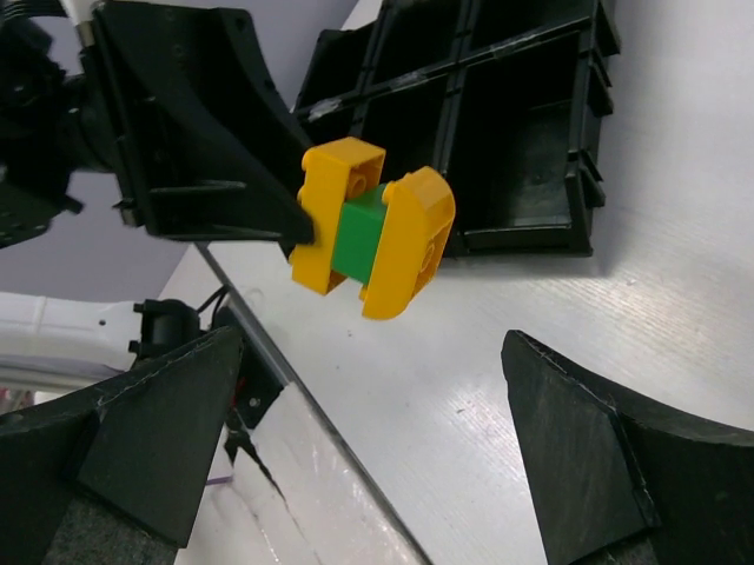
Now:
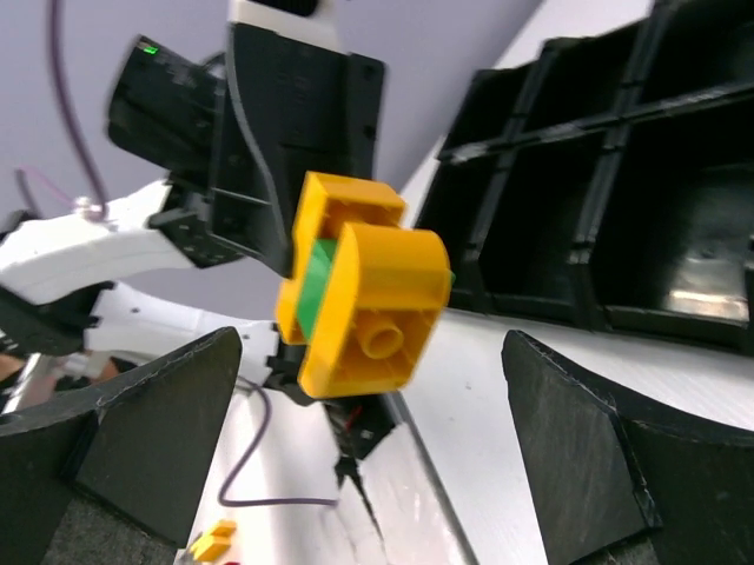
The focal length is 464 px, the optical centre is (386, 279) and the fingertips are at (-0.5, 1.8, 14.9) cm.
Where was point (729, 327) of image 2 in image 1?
[559, 231]
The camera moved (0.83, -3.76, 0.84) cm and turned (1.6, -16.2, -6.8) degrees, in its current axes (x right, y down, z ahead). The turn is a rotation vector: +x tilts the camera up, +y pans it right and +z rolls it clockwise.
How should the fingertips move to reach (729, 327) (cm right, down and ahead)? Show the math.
In image 1: (559, 231)
Lens distortion: small
Without the rotation = (559, 231) rotated by (-1.6, 16.2, 6.8) degrees = (735, 270)
Parallax in y = 270 - 327 = -57 px
Pixels from centre = 270 - 279 = -9 px
Depth = (focal length * move down - pixels from centre * move ahead) / parallax = (464 * (-3.76) - (-9) * 0.84) / (-57) = (-1744.64 - (-7.56)) / (-57) = -1737.08 / (-57) = 30.5 cm
Right of the camera ≈ 23.0 cm
Down from the camera ≈ 3.2 cm
From the fingertips = (right, down, depth) - fingertips = (23.0, 3.2, 30.5) - (-0.5, 1.8, 14.9) = (23.5, 1.4, 15.6) cm
Would closing now pinch that exact spot? no
